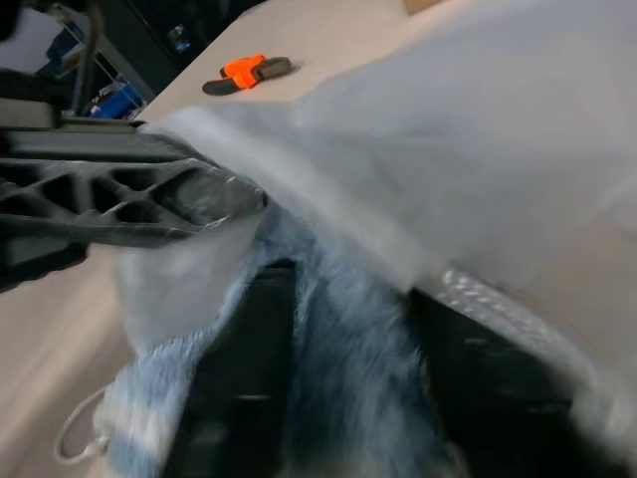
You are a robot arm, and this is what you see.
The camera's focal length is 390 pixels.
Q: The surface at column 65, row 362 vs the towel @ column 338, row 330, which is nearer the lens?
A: towel @ column 338, row 330
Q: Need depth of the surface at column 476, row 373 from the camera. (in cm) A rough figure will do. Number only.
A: 6
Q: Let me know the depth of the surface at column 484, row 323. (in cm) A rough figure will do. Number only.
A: 7
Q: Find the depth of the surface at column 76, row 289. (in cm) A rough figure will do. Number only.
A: 32
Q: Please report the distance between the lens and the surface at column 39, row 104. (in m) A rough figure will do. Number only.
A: 0.10
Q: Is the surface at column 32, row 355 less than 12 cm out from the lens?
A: No
